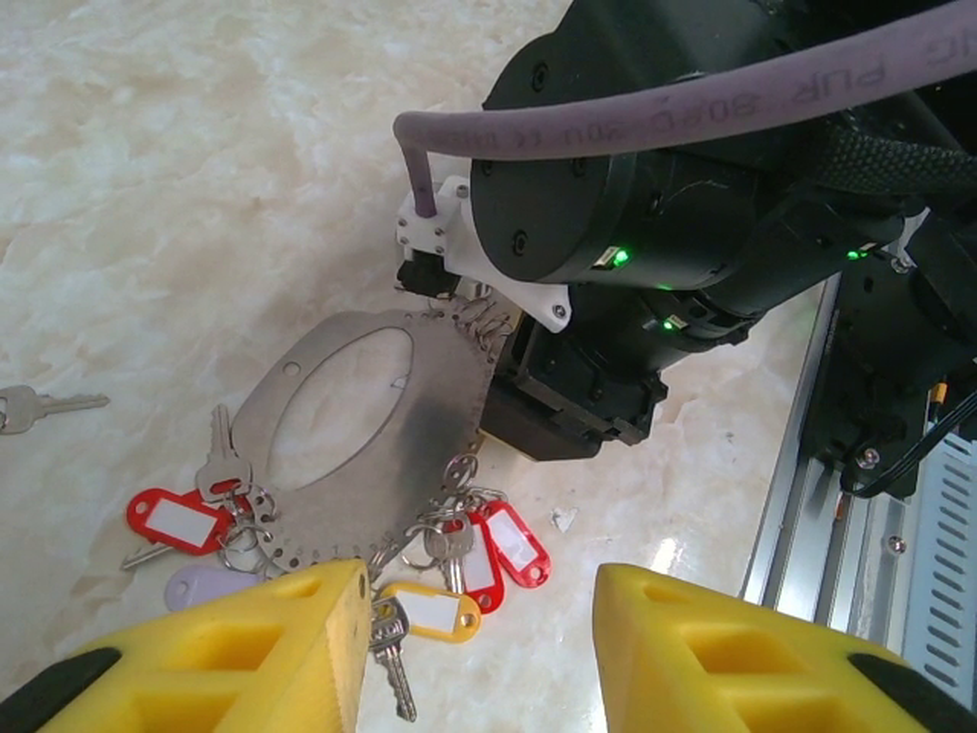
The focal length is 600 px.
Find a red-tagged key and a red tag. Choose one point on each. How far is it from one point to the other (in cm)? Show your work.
Red-tagged key: pixel (524, 558), depth ≈ 30.3 cm
Red tag: pixel (480, 565), depth ≈ 29.8 cm
Offset across the image ≈ 2.2 cm
Depth offset = 30.3 - 29.8 = 0.5 cm
Straight-line distance = sqrt(offset across the image^2 + depth offset^2) = sqrt(2.2^2 + 0.5^2) = 2.3 cm
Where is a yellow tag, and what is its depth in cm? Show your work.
Pixel: (443, 614)
Edge pixels: (424, 635), (435, 589)
Span in pixels = sqrt((435 - 424)^2 + (635 - 589)^2) = 47 px
True span ≈ 2.1 cm
Depth = focal length * true span / span in pixels = 600 * 2.1 / 47 = 26.8 cm
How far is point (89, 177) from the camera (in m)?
0.367
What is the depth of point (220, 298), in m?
0.344
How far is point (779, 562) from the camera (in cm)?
32.9
